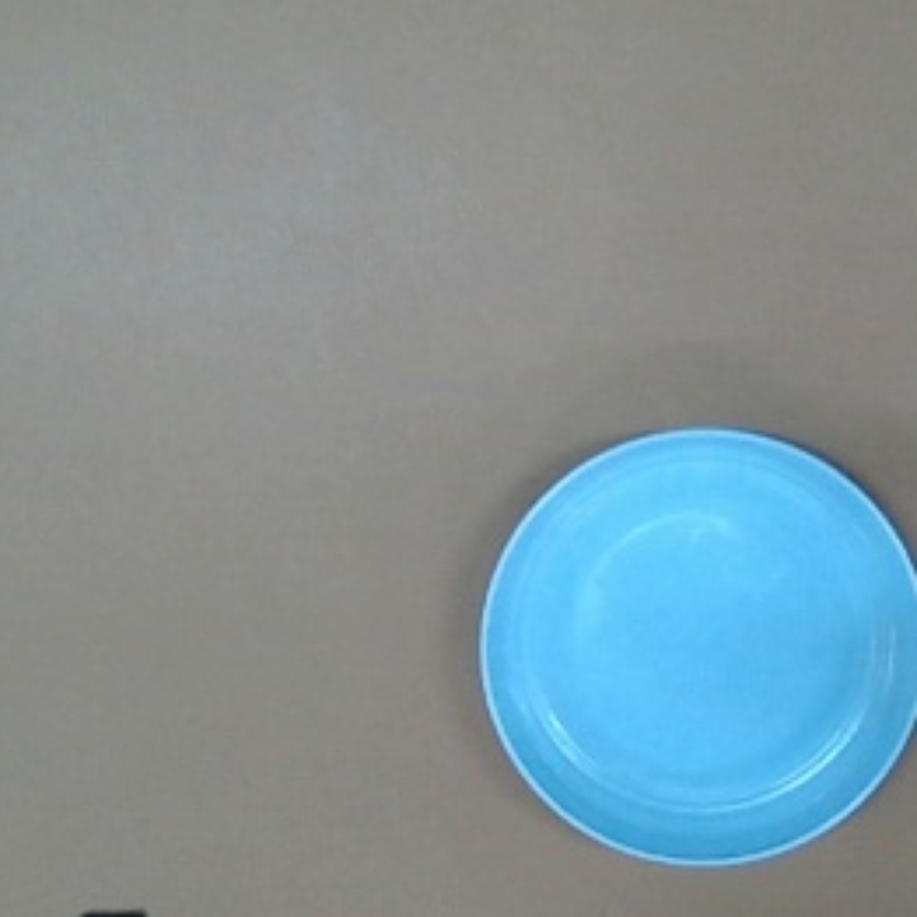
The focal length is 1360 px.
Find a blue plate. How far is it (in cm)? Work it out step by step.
Position in the image: (701, 649)
Endpoints: (705, 428), (705, 866)
Span in the image = 866 - 428 = 438 px
Actual span ~ 20.1 cm
Distance from the camera = focal length * actual span / span in the image = 1360 * 20.1 / 438 = 62.4 cm
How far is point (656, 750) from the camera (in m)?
0.633
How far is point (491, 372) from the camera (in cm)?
61.9
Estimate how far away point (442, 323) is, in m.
0.616
